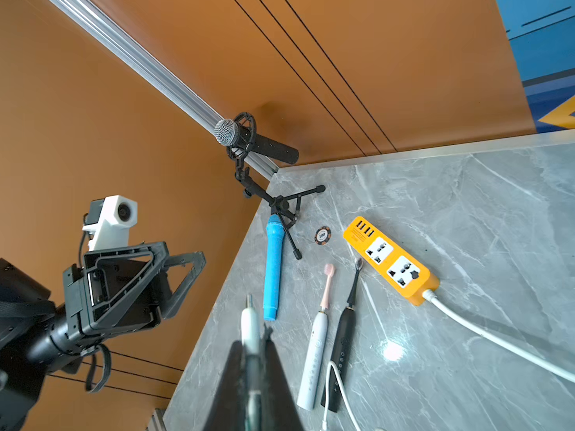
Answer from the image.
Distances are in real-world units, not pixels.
(1) What's the straight distance from the spot at pixel (166, 162) over to the spot at pixel (273, 412)? No need to be exact. Use a full sentence.
Solution: The spot at pixel (166, 162) and the spot at pixel (273, 412) are 28 inches apart.
(2) Compute the depth of the chip @ (322, 234) in camera coordinates. No need to be exact. Tell me briefly.
Solution: From the lens, the chip @ (322, 234) is about 23 inches away.
(3) What's the z-distance of the spot at pixel (434, 219) from the camera? No need to be exact. Use a full sentence.
Solution: From the look of it, the spot at pixel (434, 219) is 17 inches from the camera.
(4) Estimate the camera's range to the spot at pixel (446, 194). No need to be exact. Use a full sentence.
Solution: Looking through the camera, the spot at pixel (446, 194) is about 18 inches away.
